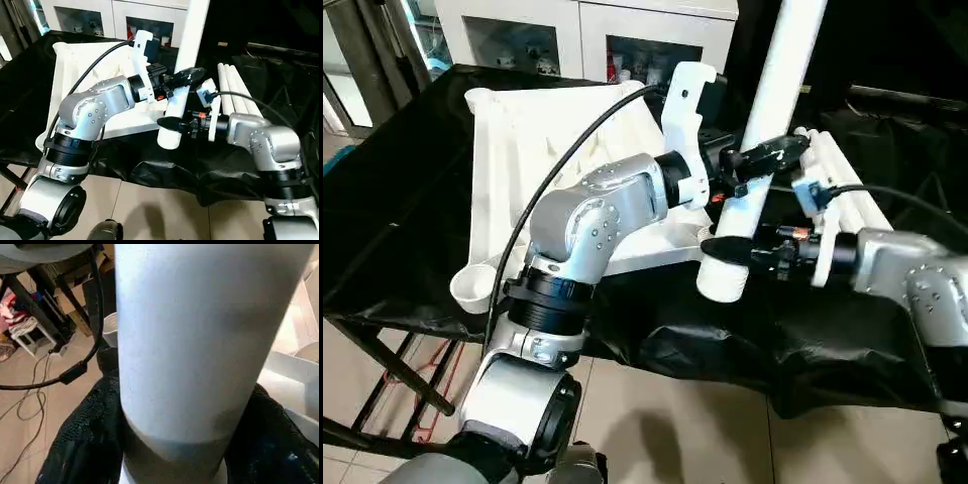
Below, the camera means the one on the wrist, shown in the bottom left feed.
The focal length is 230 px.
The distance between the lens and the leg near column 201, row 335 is 5 centimeters.
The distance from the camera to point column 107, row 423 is 7 centimeters.
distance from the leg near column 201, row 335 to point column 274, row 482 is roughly 5 centimeters
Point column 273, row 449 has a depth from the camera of 7 centimeters.
